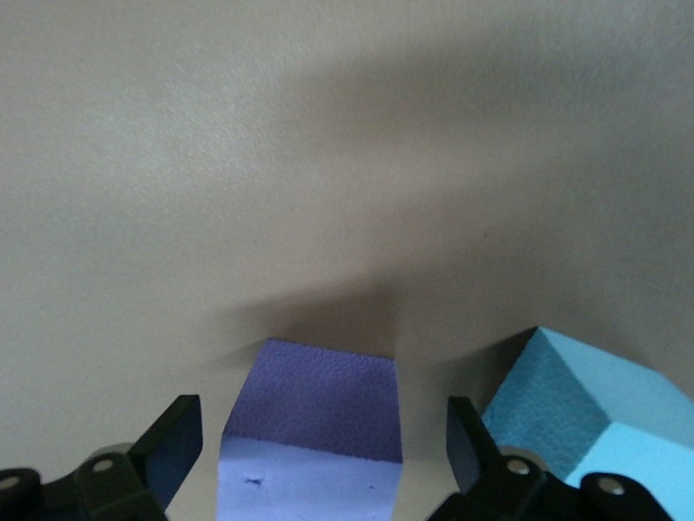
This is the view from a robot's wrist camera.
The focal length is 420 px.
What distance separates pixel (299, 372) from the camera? 16.8 centimeters.
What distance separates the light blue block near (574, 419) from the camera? 13.8 centimeters.
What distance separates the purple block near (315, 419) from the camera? 14.5 centimeters.
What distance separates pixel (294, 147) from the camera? 15.9 centimeters.
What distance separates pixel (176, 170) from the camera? 16.4 centimeters.
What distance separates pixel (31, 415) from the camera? 20.8 centimeters.
